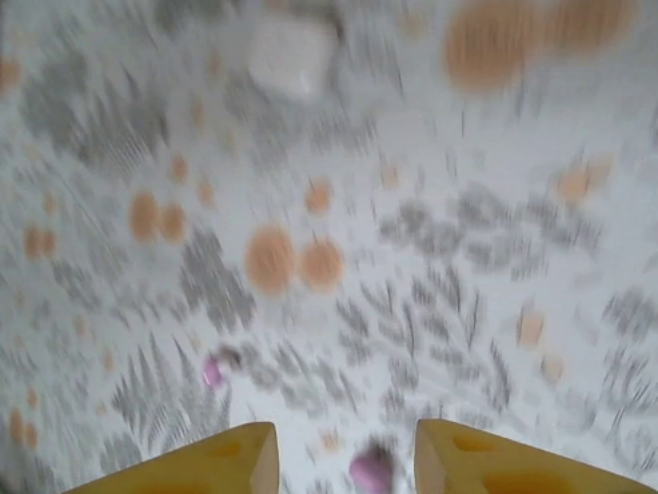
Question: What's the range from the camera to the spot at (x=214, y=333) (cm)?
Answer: 35cm.

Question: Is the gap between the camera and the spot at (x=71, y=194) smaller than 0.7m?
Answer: Yes.

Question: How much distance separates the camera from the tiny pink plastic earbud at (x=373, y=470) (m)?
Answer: 0.26m.

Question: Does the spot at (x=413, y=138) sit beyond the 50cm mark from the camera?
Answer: No.

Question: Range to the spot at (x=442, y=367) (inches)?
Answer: 10in.

